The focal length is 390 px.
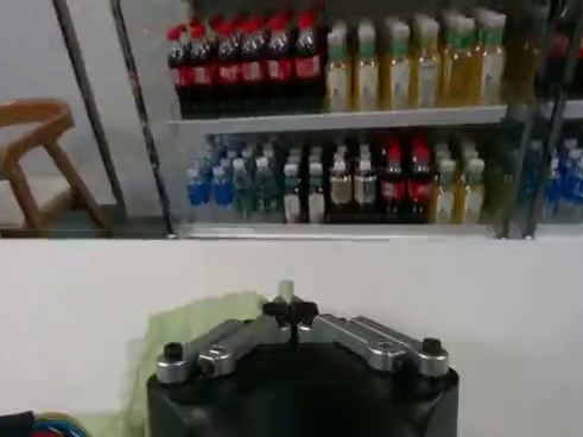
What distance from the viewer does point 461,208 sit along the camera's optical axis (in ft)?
3.631

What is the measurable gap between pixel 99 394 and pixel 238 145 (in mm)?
1124

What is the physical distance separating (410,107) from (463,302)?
31.94 inches

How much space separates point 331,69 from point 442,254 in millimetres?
763

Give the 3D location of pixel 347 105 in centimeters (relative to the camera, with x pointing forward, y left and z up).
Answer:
(103.7, -14.5, 29.5)

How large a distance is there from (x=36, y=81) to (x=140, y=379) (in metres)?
1.971

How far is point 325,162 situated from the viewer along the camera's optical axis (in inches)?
46.57

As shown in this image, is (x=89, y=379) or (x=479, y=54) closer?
(x=89, y=379)

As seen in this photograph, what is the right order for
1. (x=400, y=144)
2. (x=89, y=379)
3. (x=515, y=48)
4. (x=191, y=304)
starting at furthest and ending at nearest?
(x=400, y=144) → (x=515, y=48) → (x=191, y=304) → (x=89, y=379)

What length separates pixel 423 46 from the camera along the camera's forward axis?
0.952 m

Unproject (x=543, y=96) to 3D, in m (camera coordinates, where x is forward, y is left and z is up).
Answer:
(0.869, -0.548, 0.264)

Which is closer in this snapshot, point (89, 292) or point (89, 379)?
point (89, 379)

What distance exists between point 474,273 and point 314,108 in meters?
0.809

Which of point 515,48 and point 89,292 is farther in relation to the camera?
point 515,48

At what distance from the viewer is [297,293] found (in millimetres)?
325

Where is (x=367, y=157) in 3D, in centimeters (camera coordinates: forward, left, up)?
(113.7, -21.7, 17.4)

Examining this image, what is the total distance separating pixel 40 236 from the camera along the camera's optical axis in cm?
116.0

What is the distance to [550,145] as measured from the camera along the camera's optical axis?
0.903 meters

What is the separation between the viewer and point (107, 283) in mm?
356

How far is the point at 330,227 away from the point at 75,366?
93.2cm

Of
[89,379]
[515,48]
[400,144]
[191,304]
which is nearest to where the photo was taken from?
[89,379]

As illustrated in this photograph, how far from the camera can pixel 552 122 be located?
0.879 meters

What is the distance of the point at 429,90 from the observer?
98.7cm
